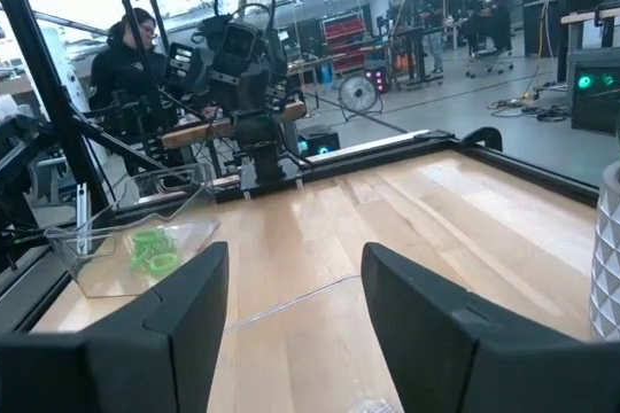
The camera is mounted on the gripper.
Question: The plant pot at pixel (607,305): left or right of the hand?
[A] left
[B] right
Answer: B

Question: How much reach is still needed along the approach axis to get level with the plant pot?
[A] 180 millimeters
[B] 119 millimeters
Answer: B

